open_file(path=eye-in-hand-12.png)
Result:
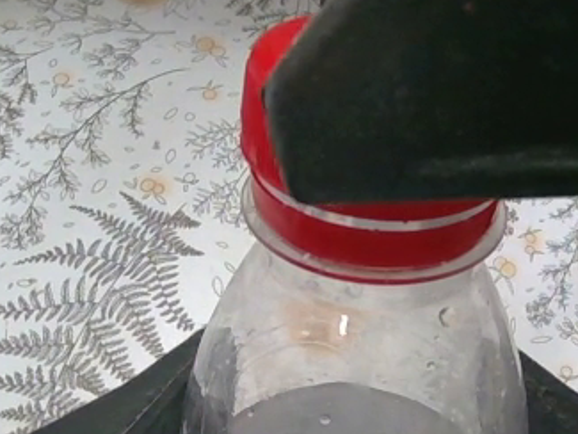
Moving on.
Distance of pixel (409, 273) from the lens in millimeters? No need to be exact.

75mm

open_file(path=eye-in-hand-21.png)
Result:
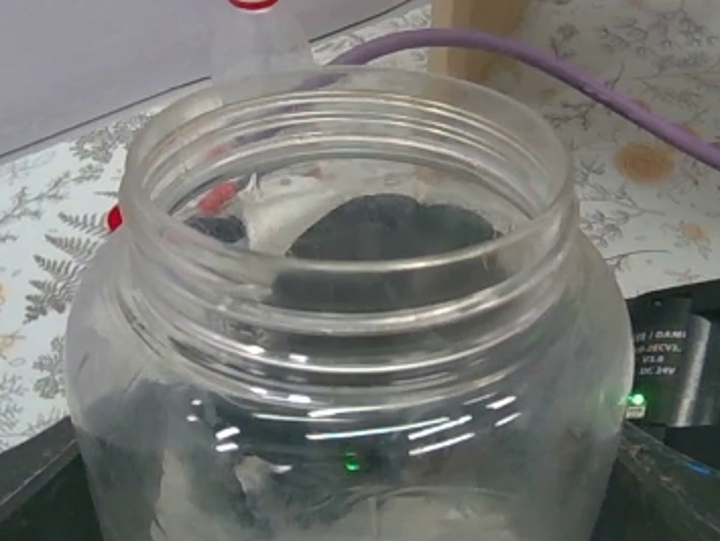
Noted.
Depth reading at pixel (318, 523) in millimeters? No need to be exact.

82mm

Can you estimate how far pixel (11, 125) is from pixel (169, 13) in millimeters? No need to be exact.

145mm

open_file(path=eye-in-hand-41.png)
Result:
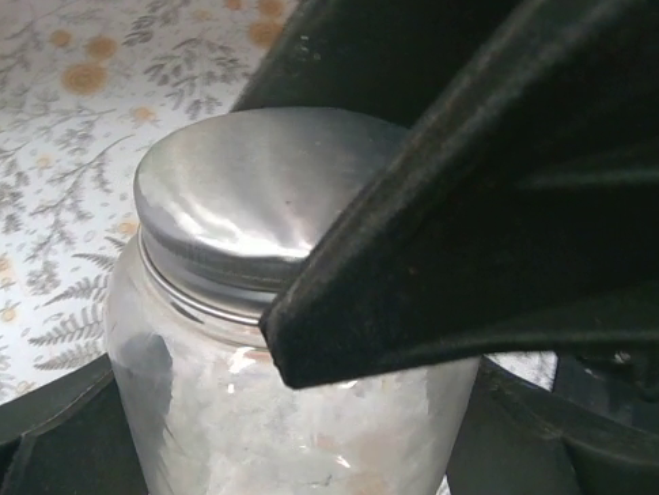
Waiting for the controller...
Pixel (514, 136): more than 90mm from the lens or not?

nope

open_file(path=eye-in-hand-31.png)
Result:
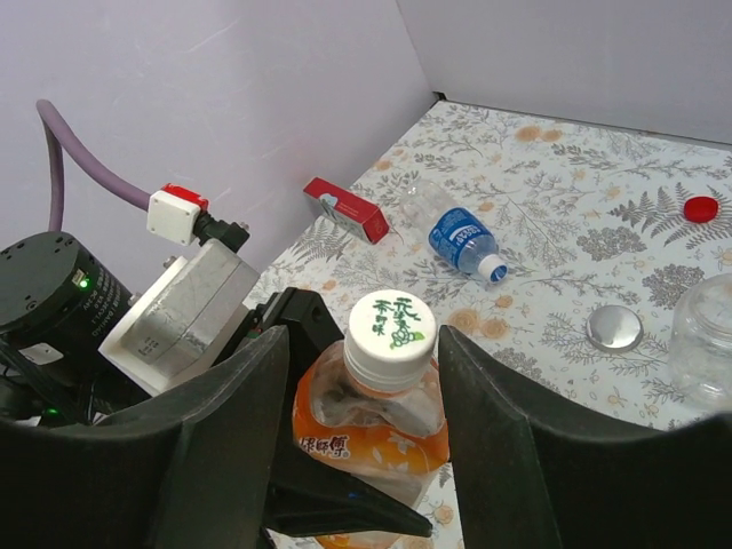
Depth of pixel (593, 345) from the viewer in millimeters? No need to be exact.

474mm

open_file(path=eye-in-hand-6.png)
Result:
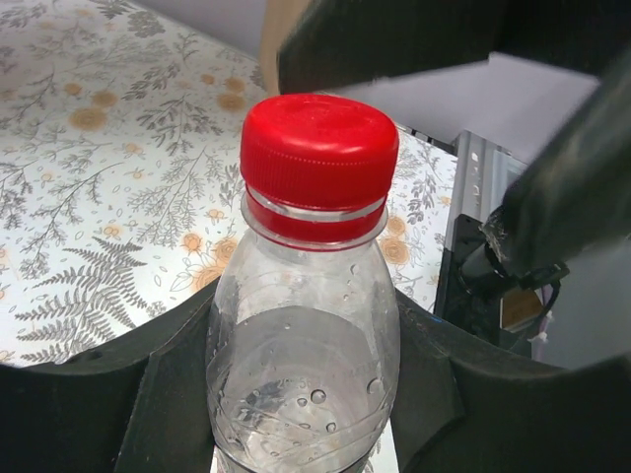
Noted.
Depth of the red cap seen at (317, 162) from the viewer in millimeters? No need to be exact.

66mm

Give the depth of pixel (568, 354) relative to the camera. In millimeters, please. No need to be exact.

473mm

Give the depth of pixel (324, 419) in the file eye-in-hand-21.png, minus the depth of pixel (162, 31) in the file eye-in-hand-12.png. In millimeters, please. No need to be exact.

-406mm

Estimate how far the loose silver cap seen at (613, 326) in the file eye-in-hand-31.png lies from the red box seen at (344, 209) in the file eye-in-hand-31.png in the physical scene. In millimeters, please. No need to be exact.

423mm

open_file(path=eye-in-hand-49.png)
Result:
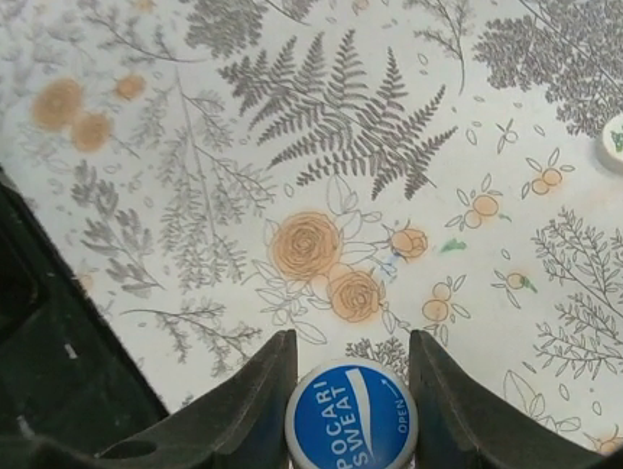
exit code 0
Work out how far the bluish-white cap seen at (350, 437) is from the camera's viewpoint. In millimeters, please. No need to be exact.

111mm

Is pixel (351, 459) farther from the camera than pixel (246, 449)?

yep

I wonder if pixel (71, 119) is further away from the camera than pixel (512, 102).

yep

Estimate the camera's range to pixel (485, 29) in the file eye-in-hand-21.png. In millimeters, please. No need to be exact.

571mm

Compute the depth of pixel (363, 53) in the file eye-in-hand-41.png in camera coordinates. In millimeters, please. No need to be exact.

108mm

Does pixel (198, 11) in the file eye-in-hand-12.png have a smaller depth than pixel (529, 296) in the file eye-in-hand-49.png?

nope

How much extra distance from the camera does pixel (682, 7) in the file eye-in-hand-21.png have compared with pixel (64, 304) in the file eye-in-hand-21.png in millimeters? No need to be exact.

166mm

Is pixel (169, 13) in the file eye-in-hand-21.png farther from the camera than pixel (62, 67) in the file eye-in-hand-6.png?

yep

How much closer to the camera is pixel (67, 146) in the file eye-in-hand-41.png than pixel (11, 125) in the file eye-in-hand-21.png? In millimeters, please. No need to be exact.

151mm

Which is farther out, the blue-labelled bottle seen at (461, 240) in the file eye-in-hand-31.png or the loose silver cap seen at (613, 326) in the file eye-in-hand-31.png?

the blue-labelled bottle

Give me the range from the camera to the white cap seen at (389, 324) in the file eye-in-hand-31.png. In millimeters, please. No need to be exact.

147mm

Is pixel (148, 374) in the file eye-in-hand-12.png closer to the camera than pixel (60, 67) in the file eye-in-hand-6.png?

yep

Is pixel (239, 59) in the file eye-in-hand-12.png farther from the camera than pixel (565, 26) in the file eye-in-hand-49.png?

yep

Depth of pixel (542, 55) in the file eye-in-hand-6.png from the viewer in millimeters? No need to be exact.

116mm

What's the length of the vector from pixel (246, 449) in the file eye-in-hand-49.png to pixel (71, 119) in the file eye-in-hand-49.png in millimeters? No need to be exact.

367mm

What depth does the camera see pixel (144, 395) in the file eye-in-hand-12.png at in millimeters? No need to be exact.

106mm

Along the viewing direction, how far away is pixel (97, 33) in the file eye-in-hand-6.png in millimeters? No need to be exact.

544mm

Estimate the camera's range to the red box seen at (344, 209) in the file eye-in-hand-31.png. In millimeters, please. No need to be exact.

726mm

